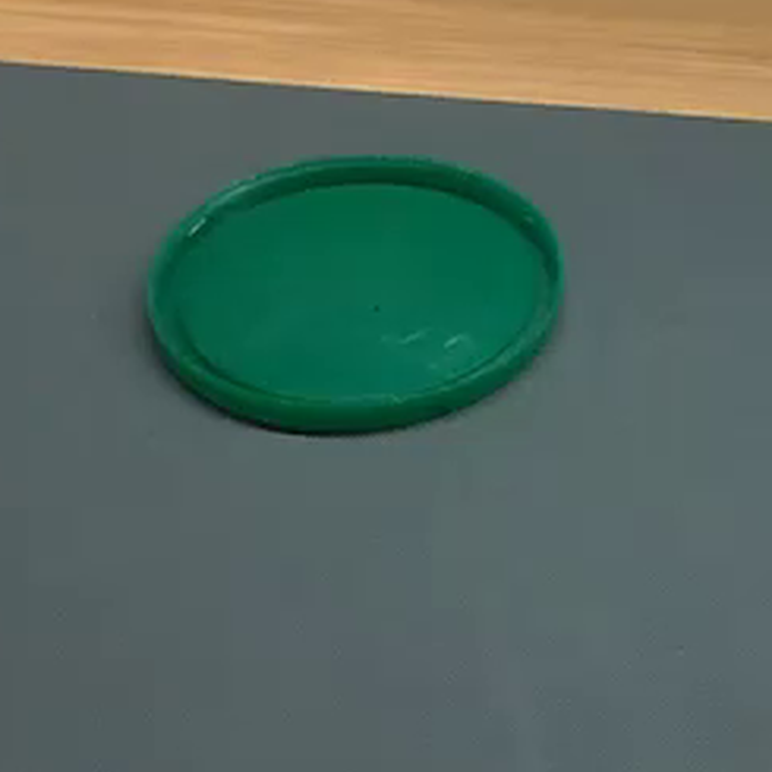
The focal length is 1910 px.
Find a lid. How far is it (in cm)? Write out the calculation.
Position in the image: (354, 291)
Edge pixels: (146, 294), (562, 294)
Size in the image = 562 - 146 = 416 px
Actual size ~ 8.7 cm
Distance = focal length * actual size / size in the image = 1910 * 8.7 / 416 = 39.9 cm
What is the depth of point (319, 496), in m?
0.37
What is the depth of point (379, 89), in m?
0.48
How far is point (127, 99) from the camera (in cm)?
47.8
